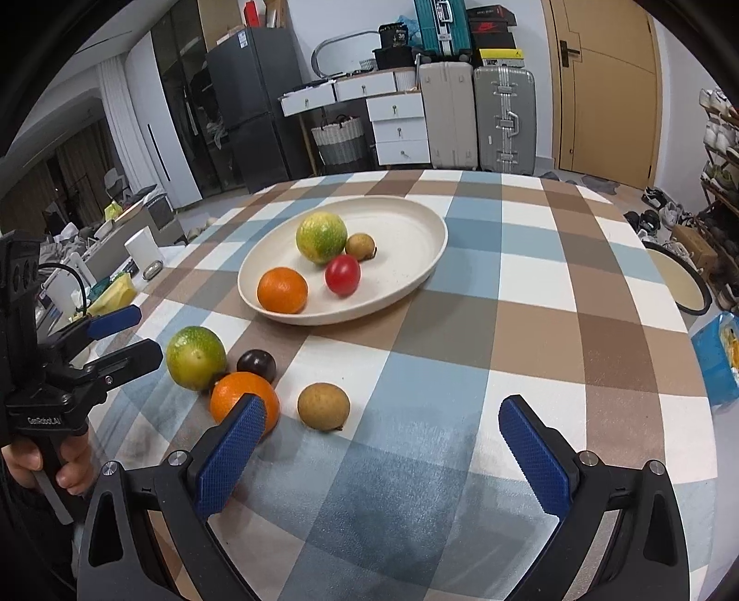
If I'm looking through this camera, how far away is the point at 405,331? Tell me briefly. Roughly 20.4 centimeters.
Find the depth of the point at 606,371. Tell me briefly. That's 14.7 centimeters.
Estimate depth: the point at 162,378. Tell me briefly. It's about 21.0 centimeters away.
Give the depth of the point at 224,191 relative to the camera. Tell me briefly. Maybe 237.2 centimeters.
At what distance from the camera does the point at 611,243 appear? Tell me briefly. About 23.9 centimeters.
